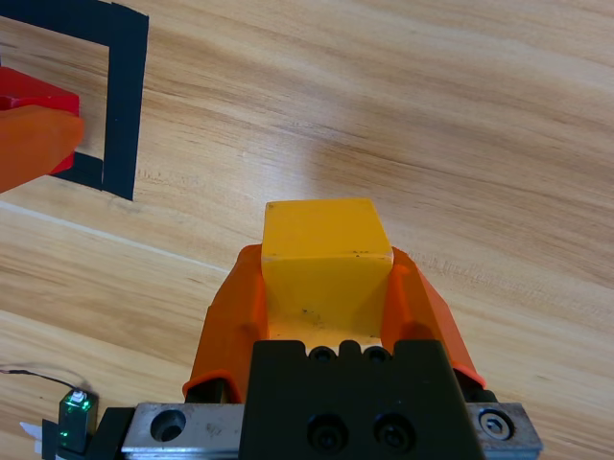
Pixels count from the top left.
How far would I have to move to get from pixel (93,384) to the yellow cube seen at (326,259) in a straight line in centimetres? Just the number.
27.7

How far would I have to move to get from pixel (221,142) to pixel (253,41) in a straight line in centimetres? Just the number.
5.4

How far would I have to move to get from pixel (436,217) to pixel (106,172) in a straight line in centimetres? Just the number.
19.5

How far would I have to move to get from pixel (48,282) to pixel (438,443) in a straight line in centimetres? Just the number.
28.7

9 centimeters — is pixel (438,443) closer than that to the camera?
Yes.

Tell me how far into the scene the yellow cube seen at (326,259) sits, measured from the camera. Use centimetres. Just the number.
11.9

